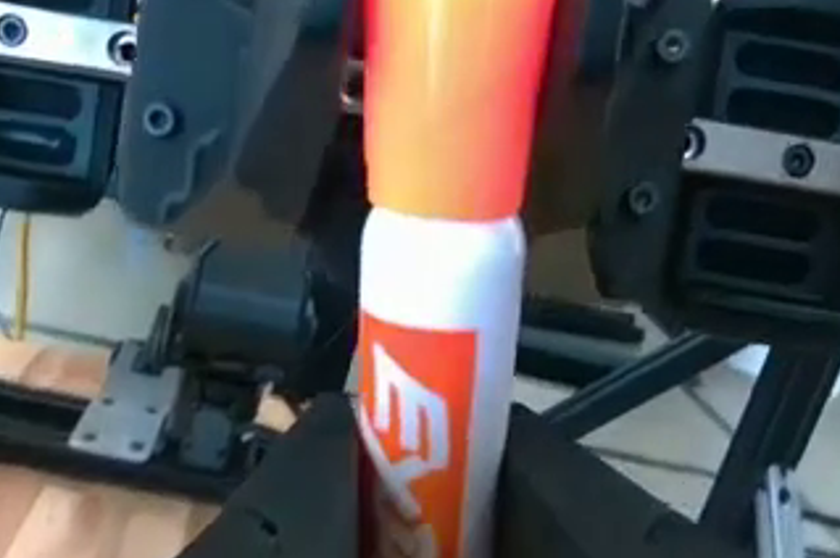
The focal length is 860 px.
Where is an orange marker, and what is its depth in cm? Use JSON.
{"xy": [456, 1], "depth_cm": 7.0}
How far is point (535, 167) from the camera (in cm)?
8.6
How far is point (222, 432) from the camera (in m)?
0.538
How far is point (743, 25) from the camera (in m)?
0.153
